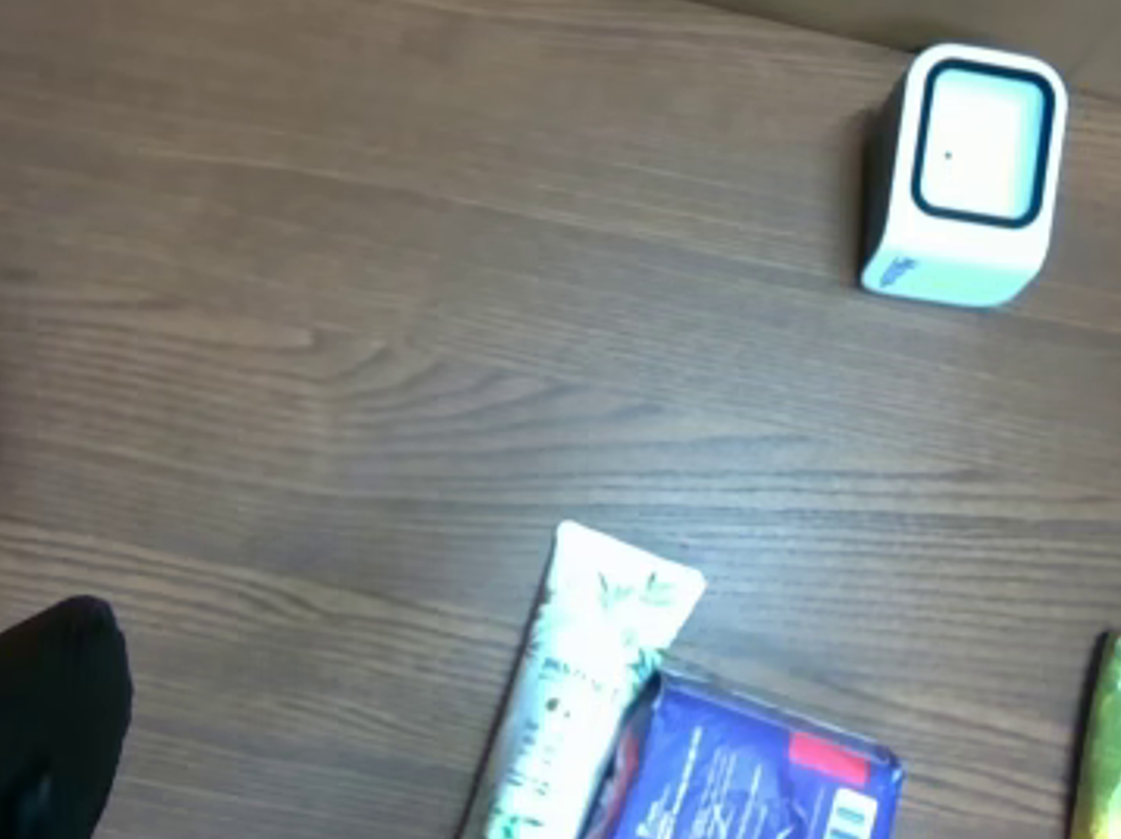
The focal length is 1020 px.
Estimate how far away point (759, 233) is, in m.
0.588
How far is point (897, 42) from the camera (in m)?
0.646
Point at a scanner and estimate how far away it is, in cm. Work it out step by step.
Position in the image: (969, 176)
Edge pixels: (946, 305), (978, 47)
Apparent size = √((978 − 946)² + (305 − 47)²) = 260 px
True size ≈ 14.2 cm
Distance = focal length × true size / apparent size = 1020 × 14.2 / 260 = 55.7 cm
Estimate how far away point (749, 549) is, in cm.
52.7
